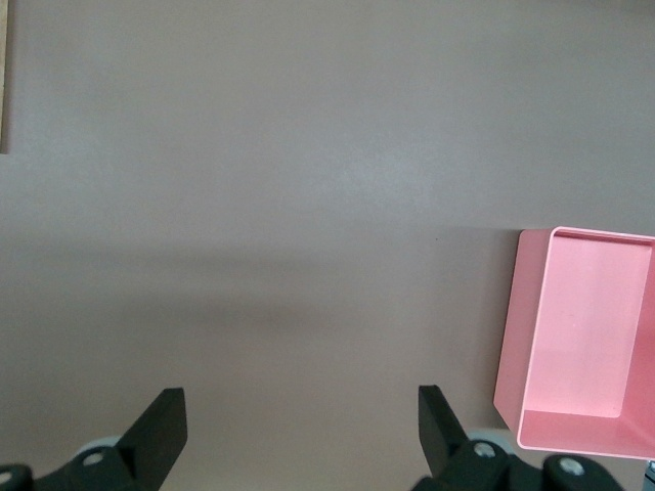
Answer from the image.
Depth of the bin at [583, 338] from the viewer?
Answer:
Roughly 65.6 cm.
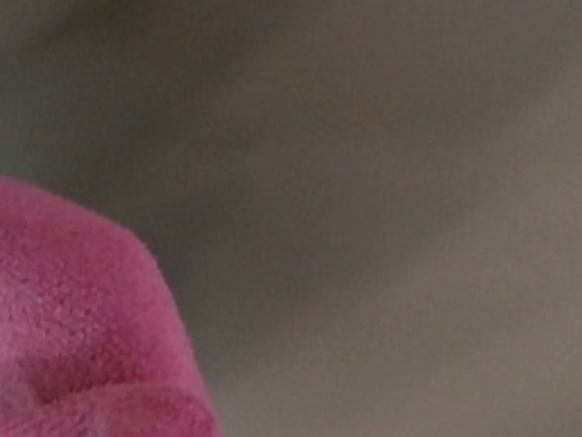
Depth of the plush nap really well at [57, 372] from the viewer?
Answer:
Roughly 16.7 cm.
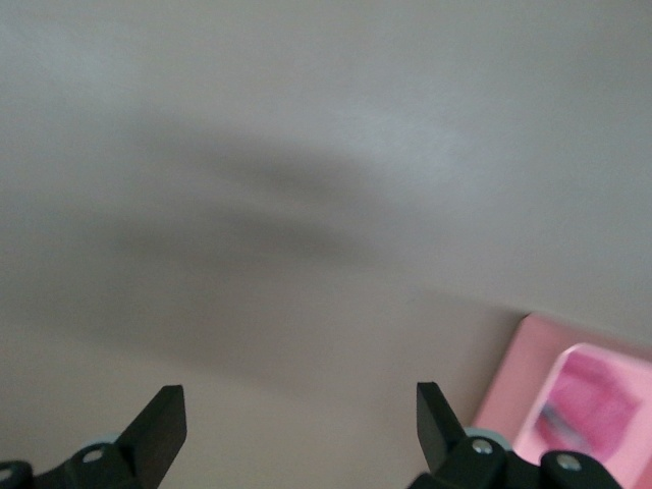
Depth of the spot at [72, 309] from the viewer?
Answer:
Roughly 49.2 cm.
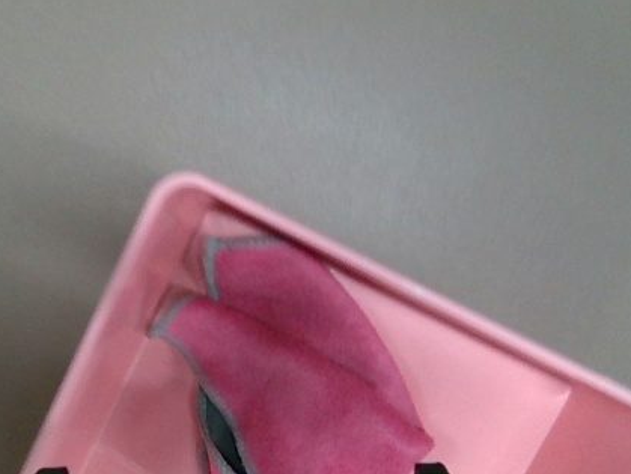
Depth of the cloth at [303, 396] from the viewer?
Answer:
Roughly 28.1 cm.
